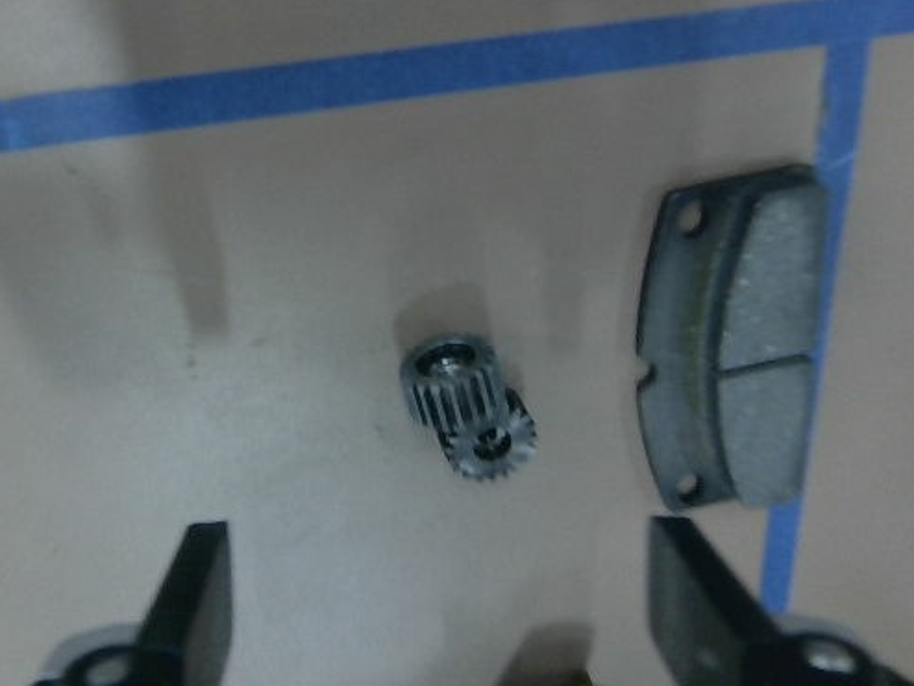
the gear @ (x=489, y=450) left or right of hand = right
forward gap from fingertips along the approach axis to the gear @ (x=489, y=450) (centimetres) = 4
